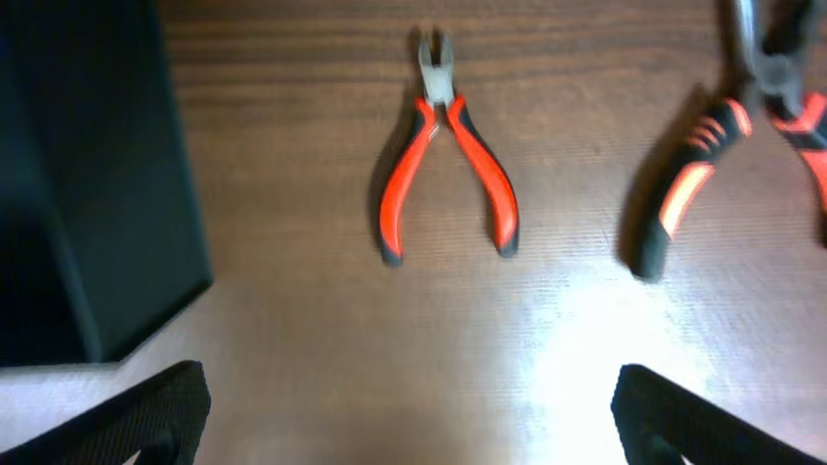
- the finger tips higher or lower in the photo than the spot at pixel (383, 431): Higher
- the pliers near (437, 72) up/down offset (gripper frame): 57 mm up
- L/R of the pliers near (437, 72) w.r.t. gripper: Right
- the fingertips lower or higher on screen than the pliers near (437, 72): Lower
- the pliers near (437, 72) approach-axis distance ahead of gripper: 133 mm
